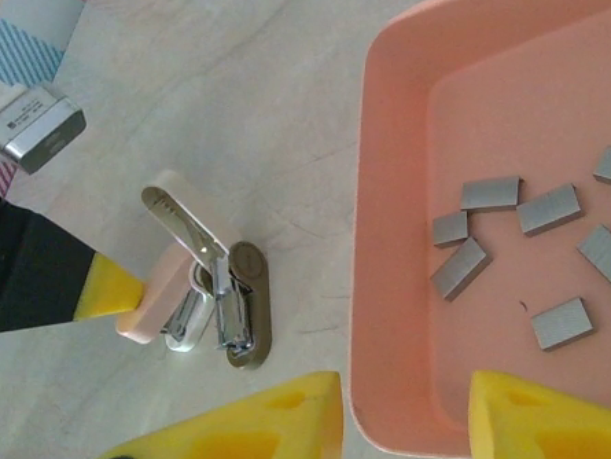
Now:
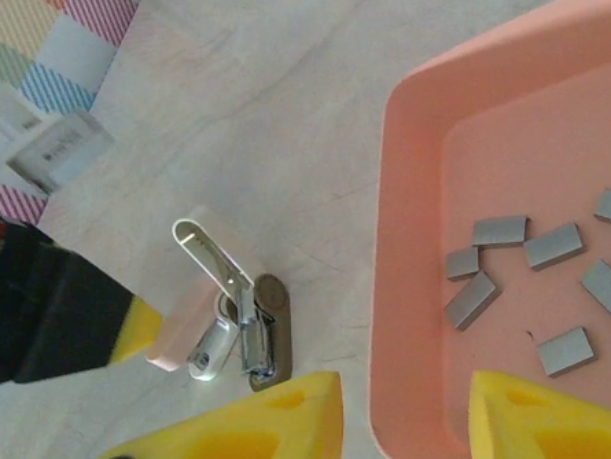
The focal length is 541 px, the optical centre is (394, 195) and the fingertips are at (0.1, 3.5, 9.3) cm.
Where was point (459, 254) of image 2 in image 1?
[447, 219]
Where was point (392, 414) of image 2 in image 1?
[374, 390]
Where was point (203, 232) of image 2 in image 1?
[172, 199]
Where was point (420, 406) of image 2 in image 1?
[406, 382]
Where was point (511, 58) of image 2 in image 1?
[504, 2]
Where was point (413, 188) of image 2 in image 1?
[397, 148]
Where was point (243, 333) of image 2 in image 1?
[218, 305]
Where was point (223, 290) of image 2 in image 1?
[196, 259]
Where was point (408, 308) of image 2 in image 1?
[392, 278]
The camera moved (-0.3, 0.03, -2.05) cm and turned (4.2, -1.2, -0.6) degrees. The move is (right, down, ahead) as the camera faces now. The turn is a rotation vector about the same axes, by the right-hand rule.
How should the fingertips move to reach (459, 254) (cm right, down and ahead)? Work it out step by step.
Match in image 1: (447, 219)
Lens distortion: small
Corrected for the turn = (447, 219) rotated by (-4.2, 1.2, 0.6) degrees = (458, 260)
Parallax in y = 260 - 254 = 6 px, too small to triangulate
Estimated depth ≈ 25.3 cm
Right of the camera = (x - centre x) * depth / focal length = (459 - 394) * 25.3 / 541 = 3.0 cm
Down from the camera = (y - centre y) * depth / focal length = (254 - 195) * 25.3 / 541 = 2.8 cm
Offset = (right, down, depth) - fingertips = (3.0, 2.8, 25.3) - (0.1, 3.5, 9.3) = (2.9, -0.7, 16.0) cm
Between the fingers? no
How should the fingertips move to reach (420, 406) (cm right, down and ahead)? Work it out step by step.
Match in image 1: (406, 382)
Lens distortion: small
Corrected for the turn = (406, 382) rotated by (-4.2, 1.2, 0.6) degrees = (416, 428)
Parallax in y = 428 - 406 = 22 px
Pixels from centre = 428 - 195 = 233 px
Depth = (focal length * move down - pixels from centre * move ahead) / parallax = (541 * 0.03 - 233 * (-2.05)) / 22 = (16.23 - (-477.65)) / 22 = 493.88 / 22 = 22.4 cm
Right of the camera = (x - centre x) * depth / focal length = (420 - 394) * 22.4 / 541 = 1.1 cm
Down from the camera = (y - centre y) * depth / focal length = (406 - 195) * 22.4 / 541 = 8.7 cm
Offset = (right, down, depth) - fingertips = (1.1, 8.7, 22.4) - (0.1, 3.5, 9.3) = (1.0, 5.2, 13.1) cm
Between the fingers? no
